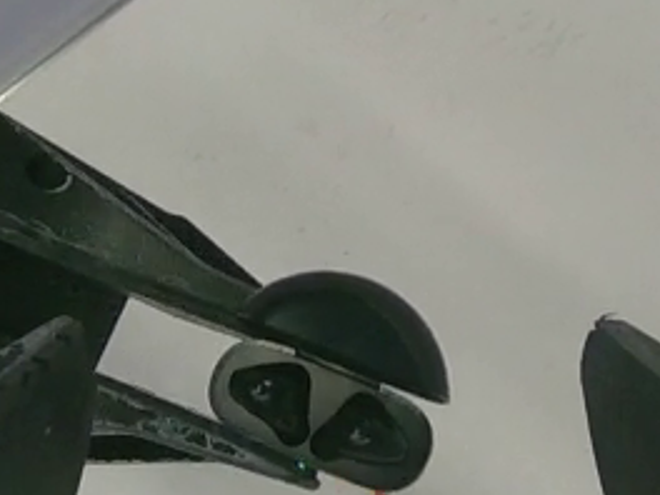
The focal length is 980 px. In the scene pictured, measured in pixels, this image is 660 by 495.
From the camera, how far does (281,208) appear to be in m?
0.603

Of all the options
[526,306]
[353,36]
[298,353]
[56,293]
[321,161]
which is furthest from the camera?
[353,36]

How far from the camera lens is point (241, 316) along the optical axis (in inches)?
7.98

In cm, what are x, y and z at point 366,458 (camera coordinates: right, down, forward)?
(0.7, 4.3, 20.0)

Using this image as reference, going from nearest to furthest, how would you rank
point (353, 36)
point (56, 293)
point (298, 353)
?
point (298, 353), point (56, 293), point (353, 36)

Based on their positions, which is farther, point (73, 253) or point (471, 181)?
point (471, 181)

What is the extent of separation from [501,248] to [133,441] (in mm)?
347

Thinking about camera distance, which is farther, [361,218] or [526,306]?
[361,218]

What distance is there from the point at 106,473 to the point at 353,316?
388 millimetres

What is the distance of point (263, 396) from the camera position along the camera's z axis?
0.202 meters

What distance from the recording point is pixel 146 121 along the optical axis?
2.180 ft

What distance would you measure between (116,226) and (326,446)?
0.064 meters

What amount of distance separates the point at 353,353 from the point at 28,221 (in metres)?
0.073

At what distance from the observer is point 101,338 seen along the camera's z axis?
255mm

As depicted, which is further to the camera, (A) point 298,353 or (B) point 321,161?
(B) point 321,161

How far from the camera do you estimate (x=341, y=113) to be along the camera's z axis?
62.8 cm

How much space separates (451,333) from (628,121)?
170 millimetres

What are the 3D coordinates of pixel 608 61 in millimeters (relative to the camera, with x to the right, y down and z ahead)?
(173, -116, 598)

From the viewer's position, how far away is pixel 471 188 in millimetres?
577

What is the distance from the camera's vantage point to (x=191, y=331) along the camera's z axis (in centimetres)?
57.6

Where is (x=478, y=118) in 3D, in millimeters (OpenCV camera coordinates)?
(92, -80, 600)

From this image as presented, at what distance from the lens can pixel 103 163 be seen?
2.153ft

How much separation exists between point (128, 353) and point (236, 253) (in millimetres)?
87
